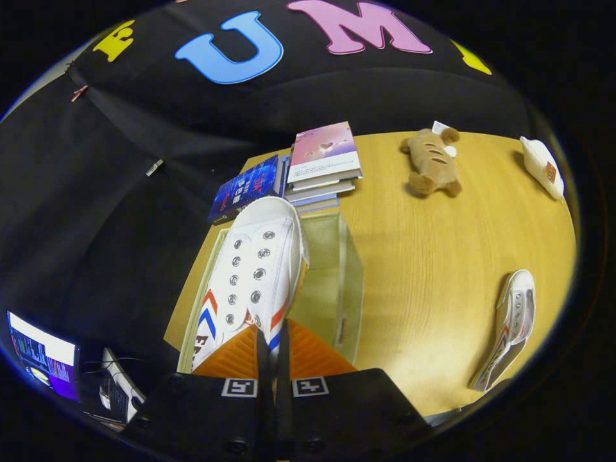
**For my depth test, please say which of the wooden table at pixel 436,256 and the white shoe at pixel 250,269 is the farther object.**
The wooden table.

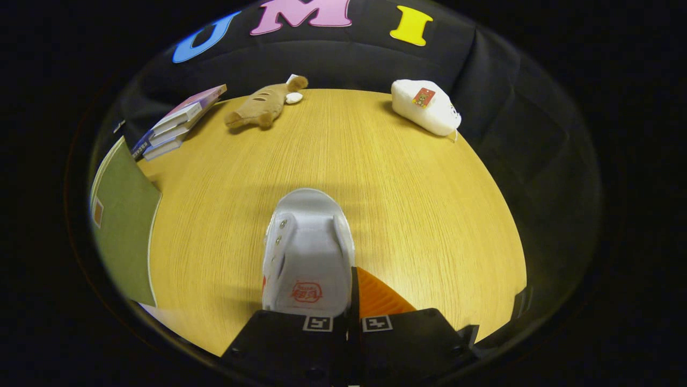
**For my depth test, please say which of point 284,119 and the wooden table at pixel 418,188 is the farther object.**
Point 284,119.

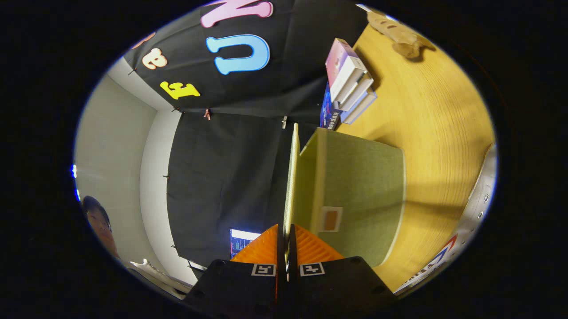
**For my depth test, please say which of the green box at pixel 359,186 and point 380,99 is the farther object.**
Point 380,99.

